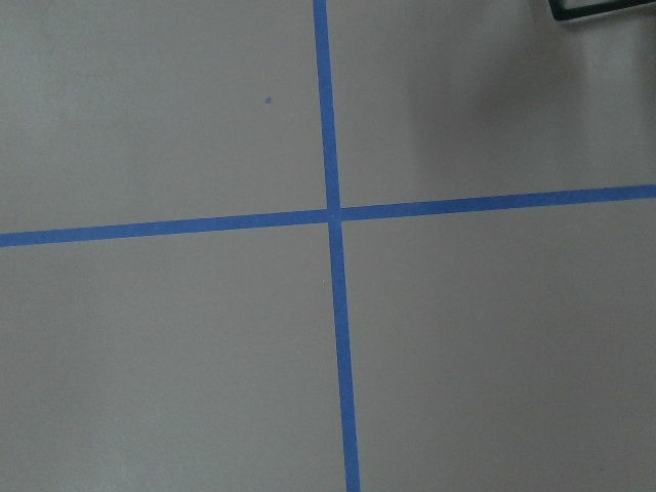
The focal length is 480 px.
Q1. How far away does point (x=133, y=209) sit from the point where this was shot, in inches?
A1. 14.5 in

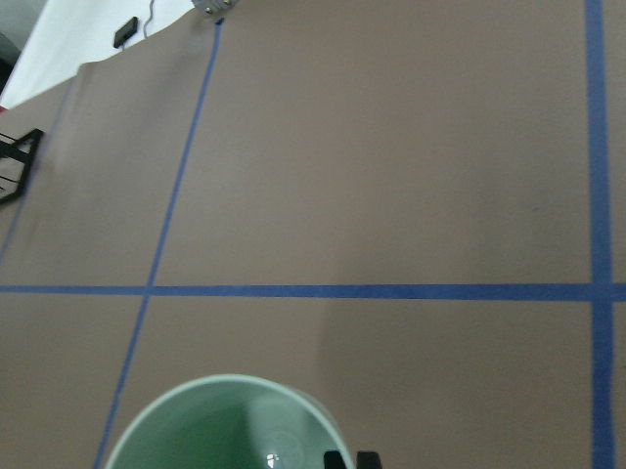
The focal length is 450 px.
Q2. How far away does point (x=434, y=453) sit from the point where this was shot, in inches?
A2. 10.3 in

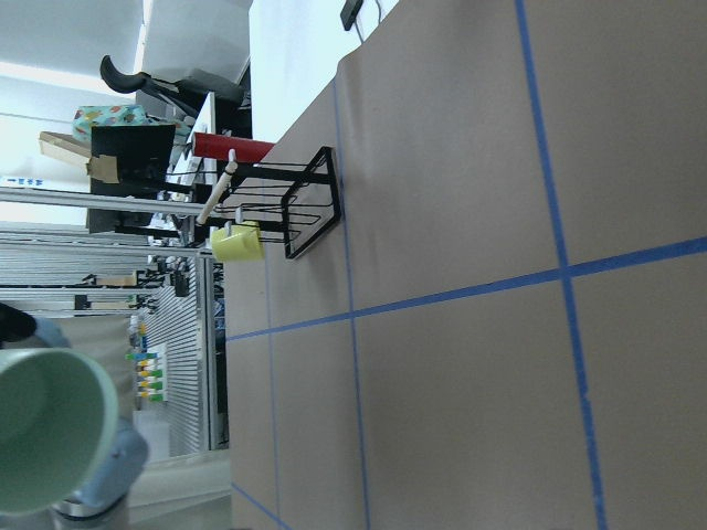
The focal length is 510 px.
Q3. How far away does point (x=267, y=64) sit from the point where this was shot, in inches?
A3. 58.9 in

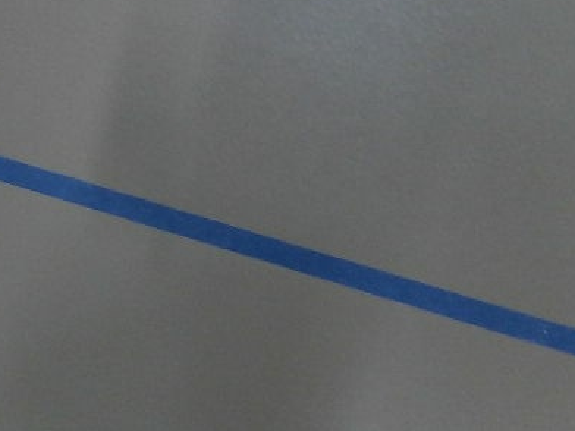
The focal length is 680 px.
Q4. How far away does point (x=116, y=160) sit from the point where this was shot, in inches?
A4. 10.7 in

